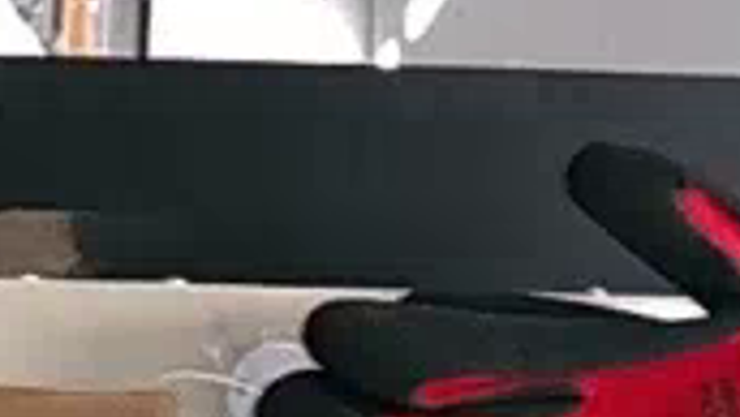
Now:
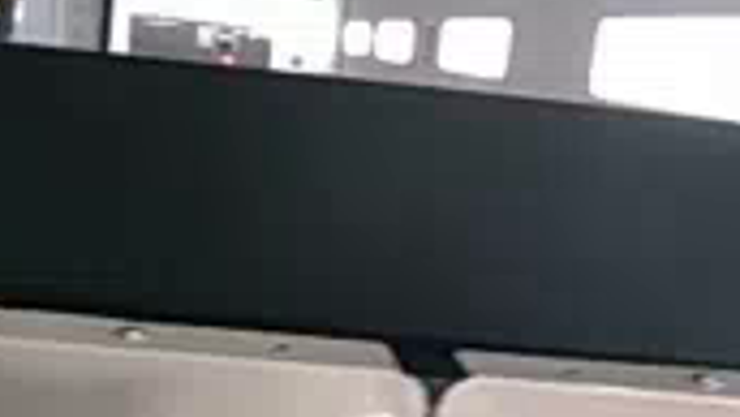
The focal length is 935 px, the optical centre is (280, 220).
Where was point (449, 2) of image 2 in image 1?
hidden
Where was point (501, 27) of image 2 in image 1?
hidden
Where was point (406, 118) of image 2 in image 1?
out of view
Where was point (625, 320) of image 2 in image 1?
out of view
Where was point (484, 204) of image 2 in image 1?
out of view
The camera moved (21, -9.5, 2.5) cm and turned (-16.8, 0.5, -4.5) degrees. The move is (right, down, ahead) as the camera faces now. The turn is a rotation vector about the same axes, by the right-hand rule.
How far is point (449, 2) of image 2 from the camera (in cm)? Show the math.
In image 1: hidden, so can't triangulate
Depth by eye ≈ 221.7 cm
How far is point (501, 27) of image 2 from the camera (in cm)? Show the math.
In image 1: hidden, so can't triangulate
Depth by eye ≈ 223.1 cm
